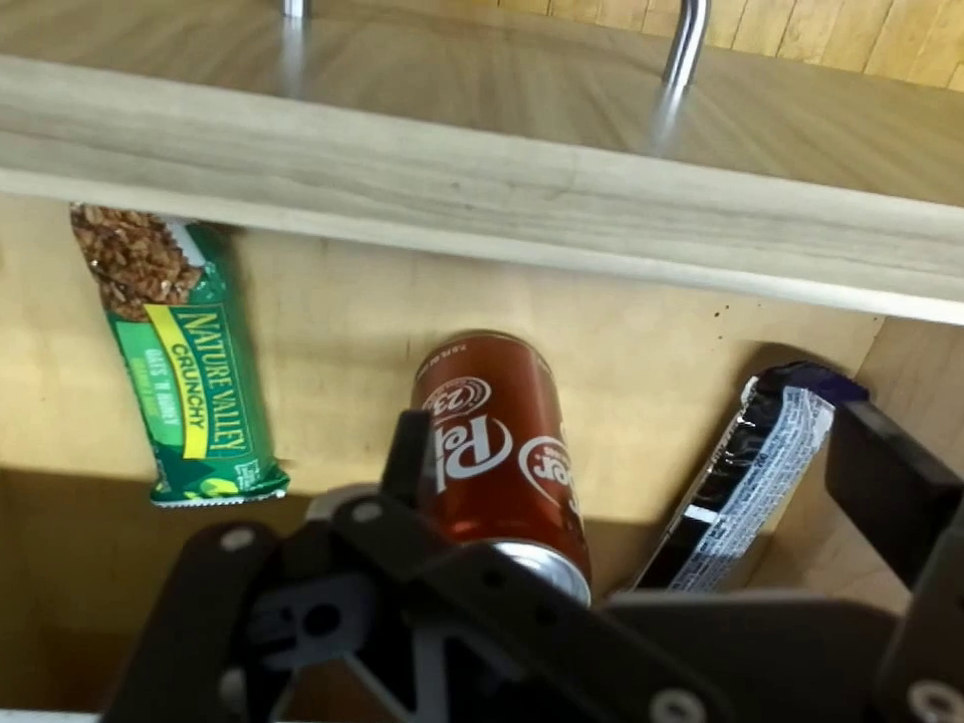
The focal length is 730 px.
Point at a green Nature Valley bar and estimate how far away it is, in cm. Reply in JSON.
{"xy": [197, 381], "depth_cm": 25.5}
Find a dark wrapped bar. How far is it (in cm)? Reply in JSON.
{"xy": [739, 491], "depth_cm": 30.3}
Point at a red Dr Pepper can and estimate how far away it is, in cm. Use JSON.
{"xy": [499, 443], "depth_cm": 21.9}
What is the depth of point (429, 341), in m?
0.28
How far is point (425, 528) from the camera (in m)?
0.11
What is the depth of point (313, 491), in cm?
31.8
